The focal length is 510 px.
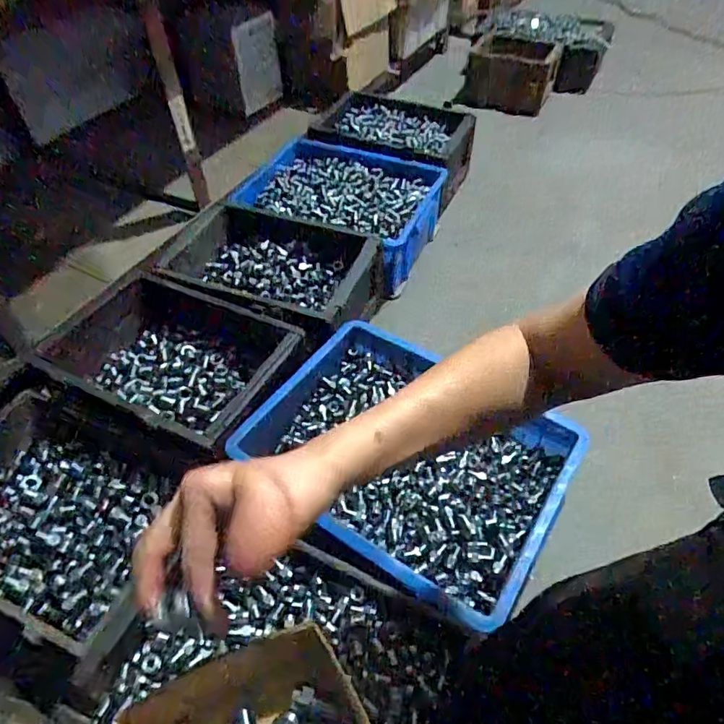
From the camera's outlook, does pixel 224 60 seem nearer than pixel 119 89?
No

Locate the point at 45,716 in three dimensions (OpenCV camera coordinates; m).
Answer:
(-0.301, 0.337, 0.486)

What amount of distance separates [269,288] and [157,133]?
1.329 feet

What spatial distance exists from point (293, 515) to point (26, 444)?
0.688m

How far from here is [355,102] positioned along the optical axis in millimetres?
1301

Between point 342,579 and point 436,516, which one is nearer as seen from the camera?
point 342,579

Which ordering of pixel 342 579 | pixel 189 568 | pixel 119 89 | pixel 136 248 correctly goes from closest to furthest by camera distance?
pixel 189 568, pixel 342 579, pixel 119 89, pixel 136 248

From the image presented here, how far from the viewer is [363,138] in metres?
1.245

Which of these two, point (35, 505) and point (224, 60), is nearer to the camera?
point (35, 505)

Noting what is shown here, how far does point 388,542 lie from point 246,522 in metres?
0.421

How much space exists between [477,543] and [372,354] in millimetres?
321

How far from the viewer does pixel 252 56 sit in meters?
1.202

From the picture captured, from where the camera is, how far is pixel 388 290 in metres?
1.069

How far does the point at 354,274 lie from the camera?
1020mm

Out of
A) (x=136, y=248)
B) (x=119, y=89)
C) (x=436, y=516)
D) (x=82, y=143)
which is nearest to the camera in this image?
(x=436, y=516)

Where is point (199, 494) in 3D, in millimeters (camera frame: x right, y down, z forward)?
(-87, 71, 274)

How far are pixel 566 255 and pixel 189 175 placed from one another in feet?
2.772

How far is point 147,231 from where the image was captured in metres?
1.190

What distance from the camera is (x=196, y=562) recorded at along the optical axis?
0.267 meters

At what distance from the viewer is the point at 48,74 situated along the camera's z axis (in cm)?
98.4

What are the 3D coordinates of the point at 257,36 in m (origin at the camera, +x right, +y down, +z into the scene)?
(-0.233, -0.727, 1.142)

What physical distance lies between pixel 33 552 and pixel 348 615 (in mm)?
418

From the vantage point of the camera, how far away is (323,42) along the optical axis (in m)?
1.145
